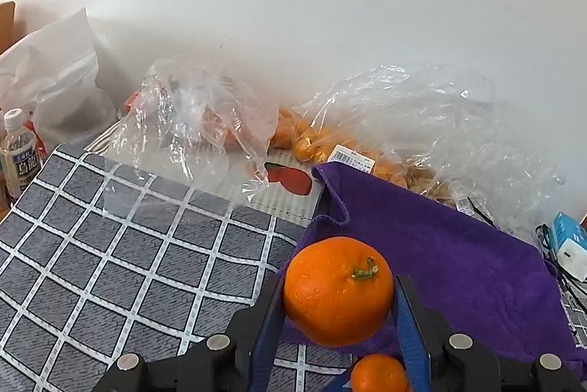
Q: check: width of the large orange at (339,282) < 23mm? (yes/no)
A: no
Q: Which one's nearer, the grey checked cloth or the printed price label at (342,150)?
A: the grey checked cloth
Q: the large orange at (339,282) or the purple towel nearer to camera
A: the large orange
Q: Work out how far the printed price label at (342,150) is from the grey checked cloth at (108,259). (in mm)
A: 306mm
